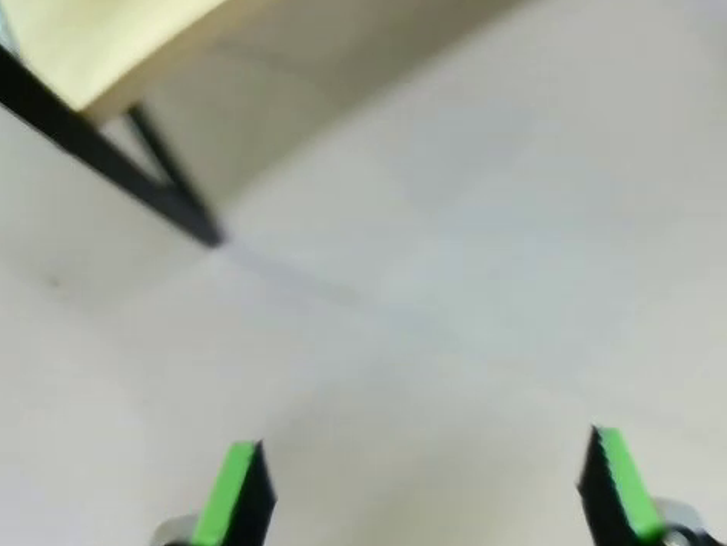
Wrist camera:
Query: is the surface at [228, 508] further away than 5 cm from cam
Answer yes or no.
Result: yes
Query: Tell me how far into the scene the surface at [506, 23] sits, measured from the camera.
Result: ~33.0 cm
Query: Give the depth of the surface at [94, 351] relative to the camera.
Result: ~30.1 cm
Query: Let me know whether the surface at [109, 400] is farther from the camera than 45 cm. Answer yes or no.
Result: no
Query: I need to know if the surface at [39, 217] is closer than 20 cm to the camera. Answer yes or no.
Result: no
